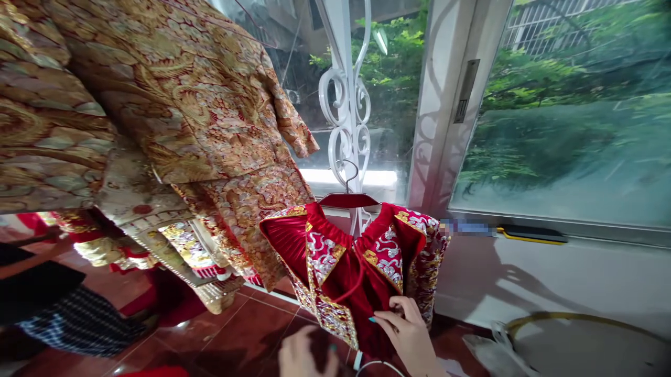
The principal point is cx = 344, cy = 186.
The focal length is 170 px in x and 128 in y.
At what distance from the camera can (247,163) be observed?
0.433m

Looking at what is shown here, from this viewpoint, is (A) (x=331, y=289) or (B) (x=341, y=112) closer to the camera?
(B) (x=341, y=112)

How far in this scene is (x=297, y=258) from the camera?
17.07 inches

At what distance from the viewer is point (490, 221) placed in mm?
717

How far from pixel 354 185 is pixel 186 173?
1.147ft

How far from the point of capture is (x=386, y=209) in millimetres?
341

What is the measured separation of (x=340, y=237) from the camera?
0.354 metres

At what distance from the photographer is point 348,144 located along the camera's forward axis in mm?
328

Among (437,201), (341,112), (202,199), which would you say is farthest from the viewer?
(437,201)

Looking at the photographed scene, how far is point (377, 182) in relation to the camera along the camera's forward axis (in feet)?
4.619

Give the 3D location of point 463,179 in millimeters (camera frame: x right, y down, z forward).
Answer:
(1268, -98, 1793)

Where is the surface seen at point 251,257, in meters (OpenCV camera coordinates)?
(-0.279, 0.281, 0.500)

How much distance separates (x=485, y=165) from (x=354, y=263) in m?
2.491

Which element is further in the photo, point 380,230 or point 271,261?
point 271,261

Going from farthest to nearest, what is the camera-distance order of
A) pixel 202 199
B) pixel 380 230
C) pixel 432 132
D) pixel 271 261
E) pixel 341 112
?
1. pixel 271 261
2. pixel 432 132
3. pixel 202 199
4. pixel 380 230
5. pixel 341 112

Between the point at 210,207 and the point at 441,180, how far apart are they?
2.365 feet

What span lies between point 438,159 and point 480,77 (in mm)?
285

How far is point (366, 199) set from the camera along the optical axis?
331 millimetres

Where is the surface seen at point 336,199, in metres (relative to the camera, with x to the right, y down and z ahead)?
(-0.016, 0.034, 0.336)

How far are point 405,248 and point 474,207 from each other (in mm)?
471

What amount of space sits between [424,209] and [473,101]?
0.513 metres

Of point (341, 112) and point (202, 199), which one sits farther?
point (202, 199)

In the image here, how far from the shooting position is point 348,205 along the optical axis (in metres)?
0.342
